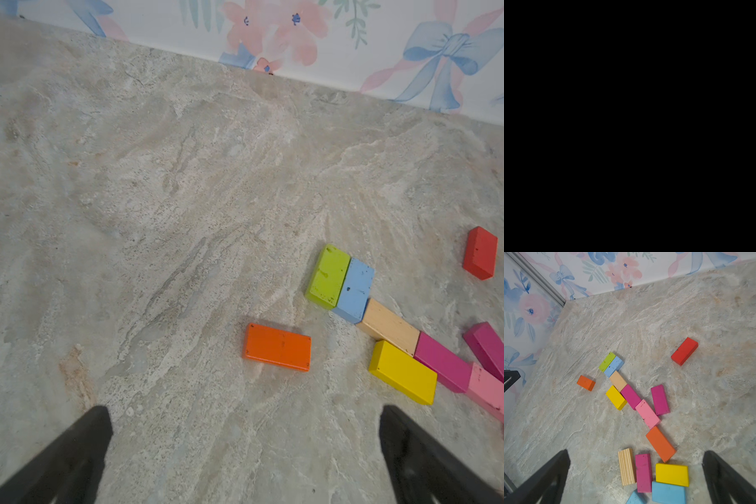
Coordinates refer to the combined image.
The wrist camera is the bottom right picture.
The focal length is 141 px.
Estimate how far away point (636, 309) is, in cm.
49.2
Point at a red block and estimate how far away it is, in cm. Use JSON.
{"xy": [684, 351], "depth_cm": 34.2}
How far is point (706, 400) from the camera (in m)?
0.296
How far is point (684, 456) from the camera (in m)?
0.272
